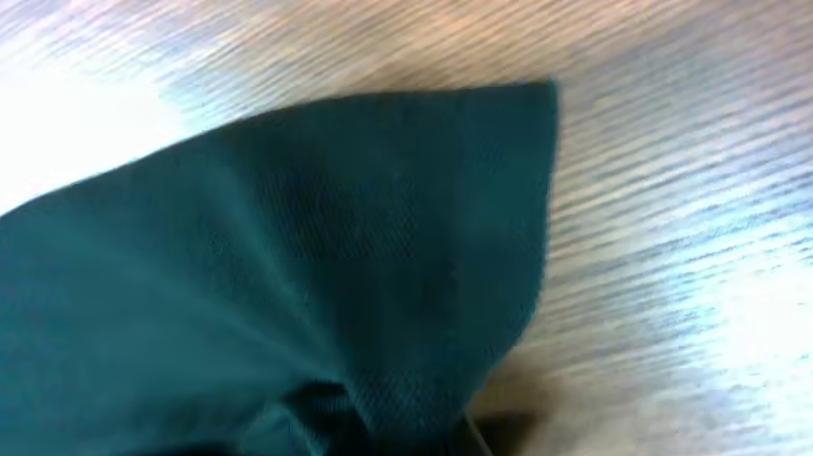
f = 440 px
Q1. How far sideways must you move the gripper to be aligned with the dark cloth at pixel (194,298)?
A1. From here, 7.3cm to the left.

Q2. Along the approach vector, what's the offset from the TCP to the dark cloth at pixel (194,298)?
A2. Something like 5.2cm.

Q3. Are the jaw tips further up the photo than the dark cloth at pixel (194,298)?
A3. No.

